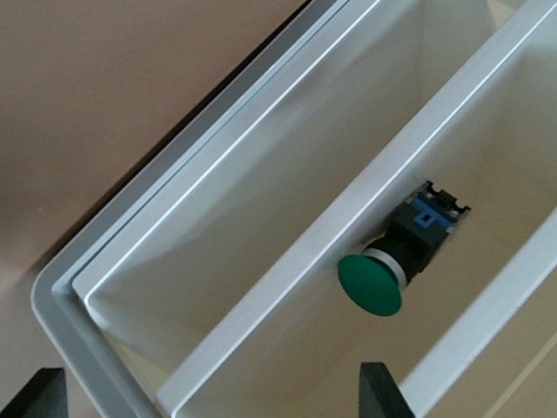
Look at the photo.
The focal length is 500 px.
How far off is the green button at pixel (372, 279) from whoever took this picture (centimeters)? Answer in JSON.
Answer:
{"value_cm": 25.0}
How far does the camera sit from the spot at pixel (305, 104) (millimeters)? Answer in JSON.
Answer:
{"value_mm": 252}
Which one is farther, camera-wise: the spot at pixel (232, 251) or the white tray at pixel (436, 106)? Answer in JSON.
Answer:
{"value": "spot at pixel (232, 251)"}
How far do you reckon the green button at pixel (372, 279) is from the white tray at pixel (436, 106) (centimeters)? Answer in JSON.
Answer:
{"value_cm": 8.8}
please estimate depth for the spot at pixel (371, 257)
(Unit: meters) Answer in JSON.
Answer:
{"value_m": 0.243}
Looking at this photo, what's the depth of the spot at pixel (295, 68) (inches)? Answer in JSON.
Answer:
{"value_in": 9.3}
